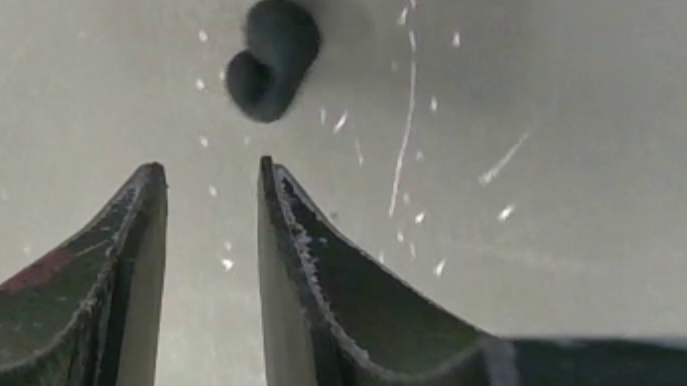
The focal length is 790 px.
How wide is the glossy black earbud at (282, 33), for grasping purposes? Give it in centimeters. approx. 1.4 centimeters
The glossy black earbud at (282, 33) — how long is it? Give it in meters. approx. 0.027 meters
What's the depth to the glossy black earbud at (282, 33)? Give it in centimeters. approx. 16.5 centimeters
